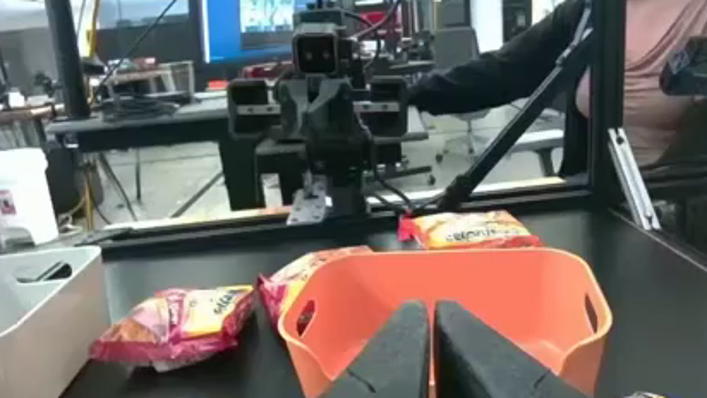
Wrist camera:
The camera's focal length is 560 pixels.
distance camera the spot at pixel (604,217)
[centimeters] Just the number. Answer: 69.3
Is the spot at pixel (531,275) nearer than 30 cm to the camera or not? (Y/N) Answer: N.
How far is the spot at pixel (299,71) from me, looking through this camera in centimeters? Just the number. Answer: 59.5
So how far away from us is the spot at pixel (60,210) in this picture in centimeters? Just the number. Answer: 389.1
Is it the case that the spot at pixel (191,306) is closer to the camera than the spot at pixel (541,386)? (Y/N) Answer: N.
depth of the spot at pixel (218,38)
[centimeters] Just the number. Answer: 102.1
